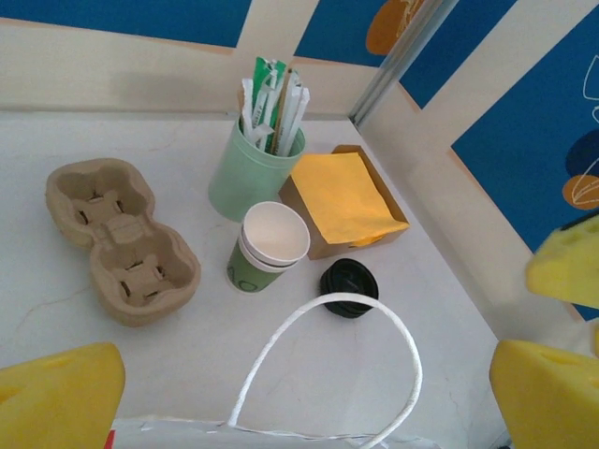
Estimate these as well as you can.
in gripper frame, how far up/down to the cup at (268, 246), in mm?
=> 143 mm down
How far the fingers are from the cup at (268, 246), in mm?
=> about 350 mm
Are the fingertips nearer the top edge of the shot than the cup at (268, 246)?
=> no
